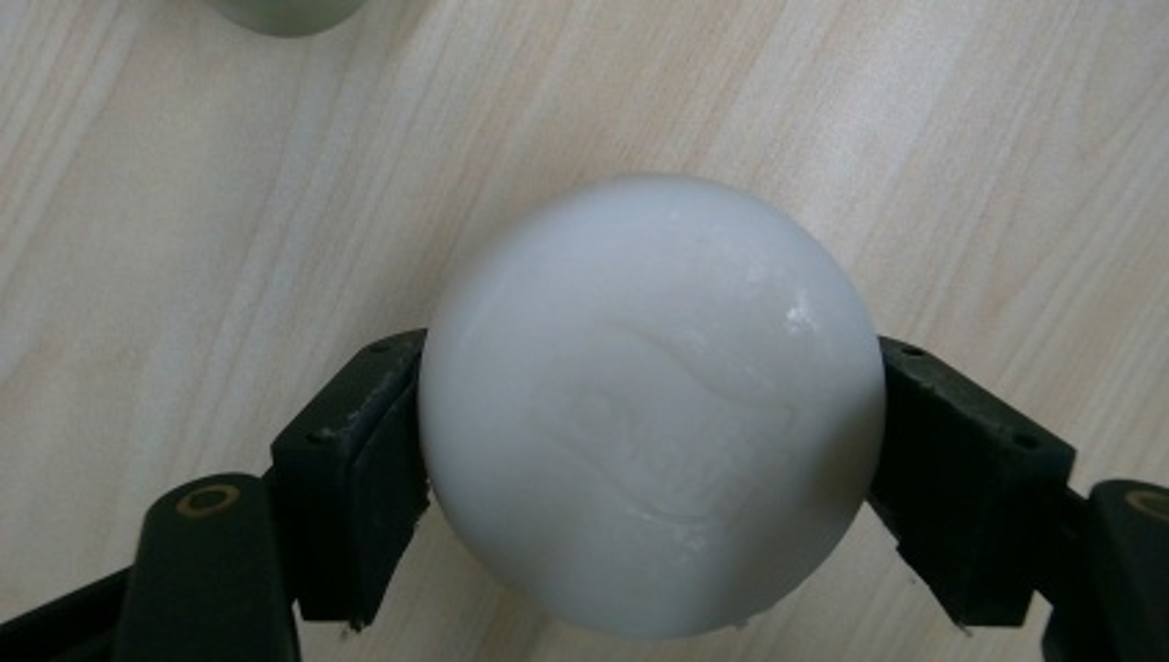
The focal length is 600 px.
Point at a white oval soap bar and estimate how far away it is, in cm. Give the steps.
Pixel: (652, 406)
Edge pixels: (490, 568), (814, 244)
Span in pixels = √((814 − 490)² + (568 − 244)²) = 458 px
Real span ≈ 6.0 cm
Depth = focal length × real span ÷ span in pixels = 600 × 6.0 ÷ 458 = 7.9 cm
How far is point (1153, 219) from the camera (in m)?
0.140
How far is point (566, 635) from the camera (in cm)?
14.1
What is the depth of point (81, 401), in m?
0.126
